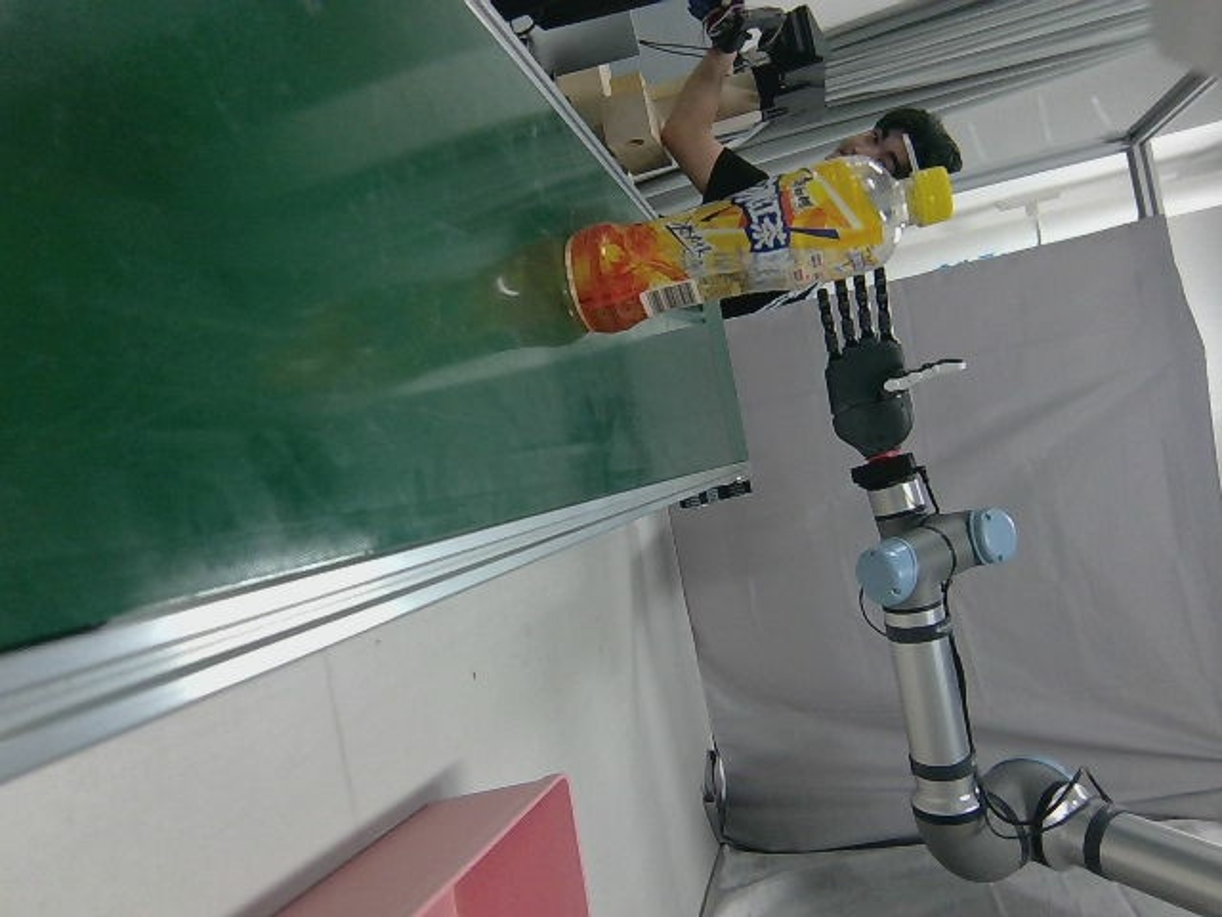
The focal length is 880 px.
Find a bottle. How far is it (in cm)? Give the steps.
Position in the image: (816, 224)
Edge pixels: (747, 190), (774, 290)
Span in pixels = √((774 − 747)² + (290 − 190)²) = 104 px
Actual span ≈ 6.1 cm
Distance from the camera = focal length × actual span ÷ span in pixels = 880 × 6.1 ÷ 104 = 51.6 cm
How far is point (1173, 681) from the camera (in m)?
1.452
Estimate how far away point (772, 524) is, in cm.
159.9
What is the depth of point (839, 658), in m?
1.586
